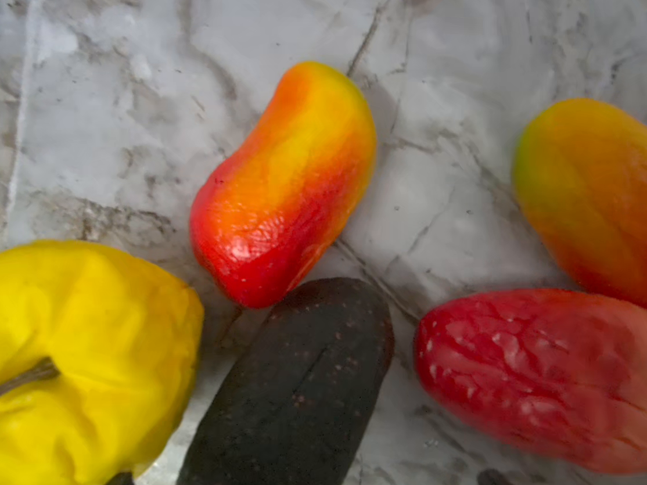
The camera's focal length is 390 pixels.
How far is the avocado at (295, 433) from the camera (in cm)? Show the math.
Physical size ≈ 4.1 cm
Edges: (217, 391), (351, 463)
Size in pixels = sqrt((351 - 217)^2 + (463 - 391)^2) = 152 px
Distance = focal length * physical size / size in pixels = 390 * 4.1 / 152 = 10.5 cm
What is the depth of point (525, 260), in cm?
15.4
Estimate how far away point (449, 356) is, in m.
0.128
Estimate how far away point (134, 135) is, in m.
0.159
